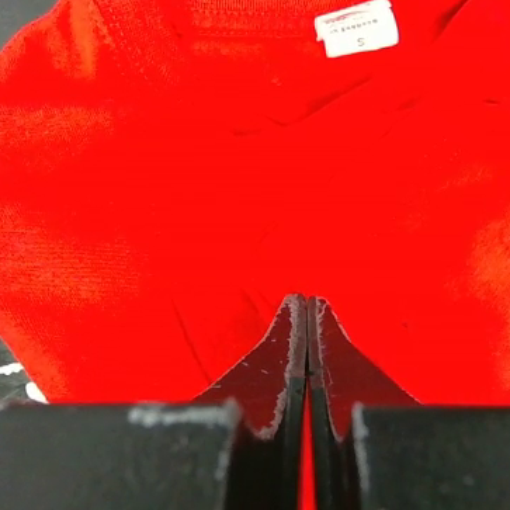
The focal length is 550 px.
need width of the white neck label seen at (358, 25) Approximately 1.5 centimetres
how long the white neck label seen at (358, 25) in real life Approximately 2.8 centimetres
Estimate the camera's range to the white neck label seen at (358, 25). Approximately 18.7 centimetres
